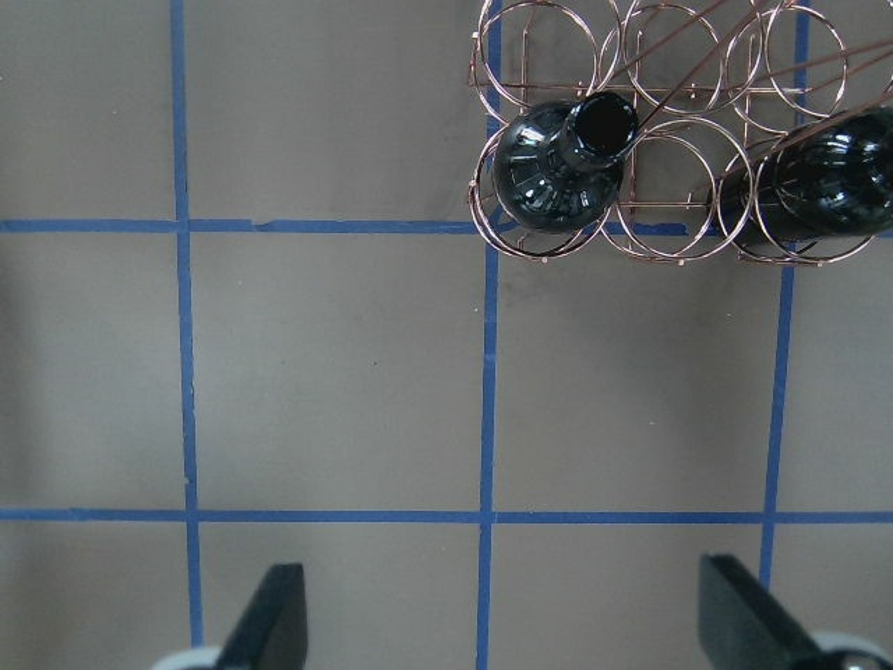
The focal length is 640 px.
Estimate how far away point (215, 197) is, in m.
0.51
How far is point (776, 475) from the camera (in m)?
0.54
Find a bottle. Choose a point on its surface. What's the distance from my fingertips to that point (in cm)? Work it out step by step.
Where the fingertips would meet: pixel (498, 572), depth ≈ 16.0 cm
Bottle: pixel (537, 191), depth ≈ 34.1 cm
Ahead = object depth - fingertip depth = 34.1 - 16.0 = 18.1 cm
Right of the fingertips ≈ 3.3 cm
Down from the fingertips ≈ -13.3 cm
Total distance = √(ahead² + right² + down²) = √(18.1² + 3.3² + (-13.3)²) = 22.7 cm
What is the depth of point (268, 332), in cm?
52.0
